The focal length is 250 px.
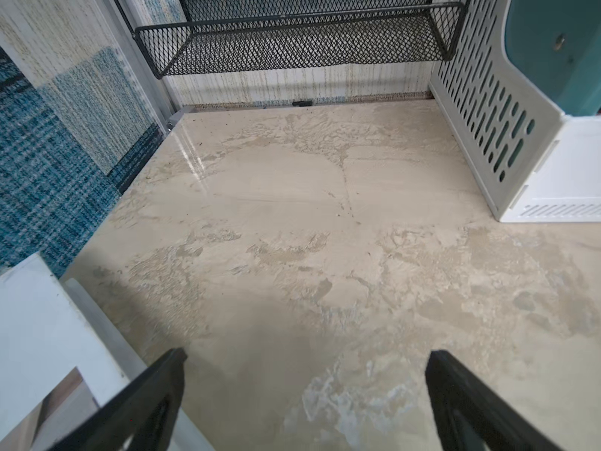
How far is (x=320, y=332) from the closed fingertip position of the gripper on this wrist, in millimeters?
87

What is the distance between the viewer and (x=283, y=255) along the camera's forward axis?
8.87 inches

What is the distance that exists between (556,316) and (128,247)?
1.166 feet

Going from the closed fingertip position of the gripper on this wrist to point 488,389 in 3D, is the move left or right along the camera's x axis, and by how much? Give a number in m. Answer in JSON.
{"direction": "right", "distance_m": 0.050}

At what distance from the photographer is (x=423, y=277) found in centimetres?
19.3

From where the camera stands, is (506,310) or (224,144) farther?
(224,144)

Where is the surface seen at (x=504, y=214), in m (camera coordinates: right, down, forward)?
(0.173, -0.009, 0.205)

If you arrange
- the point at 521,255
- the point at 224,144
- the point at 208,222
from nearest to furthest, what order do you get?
the point at 521,255
the point at 208,222
the point at 224,144

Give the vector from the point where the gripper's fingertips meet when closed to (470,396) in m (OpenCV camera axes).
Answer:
(0.045, -0.002, -0.024)

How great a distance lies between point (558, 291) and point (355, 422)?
0.547 ft

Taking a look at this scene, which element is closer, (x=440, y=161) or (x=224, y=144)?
(x=440, y=161)

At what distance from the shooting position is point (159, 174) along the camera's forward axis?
0.33 meters

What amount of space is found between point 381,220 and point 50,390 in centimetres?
24.2

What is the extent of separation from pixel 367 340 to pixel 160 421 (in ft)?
0.41

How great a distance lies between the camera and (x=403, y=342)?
16.8cm

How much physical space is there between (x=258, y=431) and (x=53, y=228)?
319 millimetres

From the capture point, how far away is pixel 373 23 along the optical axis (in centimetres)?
30.2

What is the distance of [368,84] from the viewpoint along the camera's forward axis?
384mm

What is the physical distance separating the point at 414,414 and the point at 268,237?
163mm

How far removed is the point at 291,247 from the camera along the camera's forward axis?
0.750ft

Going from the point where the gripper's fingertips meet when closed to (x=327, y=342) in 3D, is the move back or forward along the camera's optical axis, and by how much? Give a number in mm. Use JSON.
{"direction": "forward", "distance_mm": 79}

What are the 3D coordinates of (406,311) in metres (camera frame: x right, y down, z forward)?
(0.077, 0.058, 0.180)

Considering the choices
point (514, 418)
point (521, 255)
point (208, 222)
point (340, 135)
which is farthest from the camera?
point (340, 135)

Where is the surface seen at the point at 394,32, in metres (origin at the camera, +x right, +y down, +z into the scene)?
(0.114, -0.218, 0.294)

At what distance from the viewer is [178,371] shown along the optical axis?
0.319ft

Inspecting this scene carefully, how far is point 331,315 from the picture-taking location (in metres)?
0.19

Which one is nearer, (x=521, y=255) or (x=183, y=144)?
(x=521, y=255)
